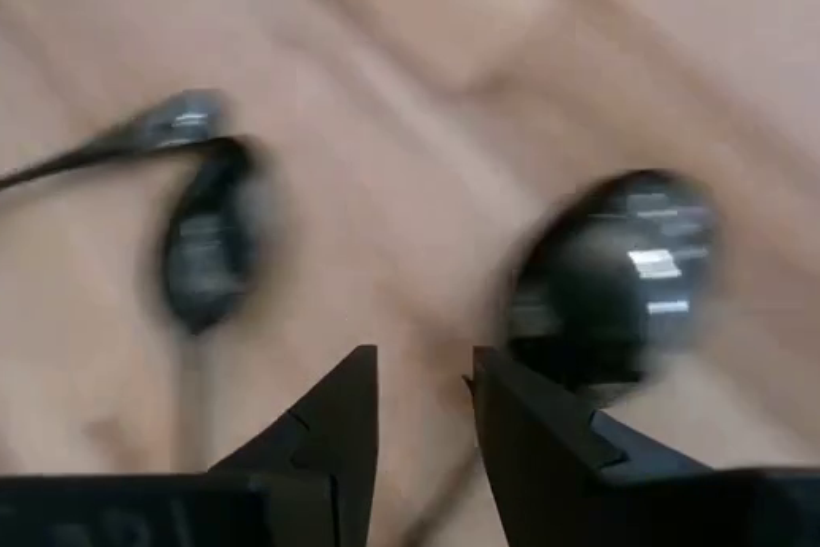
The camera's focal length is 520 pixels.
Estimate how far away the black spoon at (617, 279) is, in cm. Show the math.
Physical size: about 4.2 cm
Endpoints: (541, 236), (690, 320)
Size in the image = sqrt((690 - 541)^2 + (320 - 236)^2) = 171 px
Distance = focal length * physical size / size in the image = 520 * 4.2 / 171 = 12.8 cm
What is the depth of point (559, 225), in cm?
13.9
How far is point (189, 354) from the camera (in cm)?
18.5
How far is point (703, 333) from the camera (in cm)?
13.0
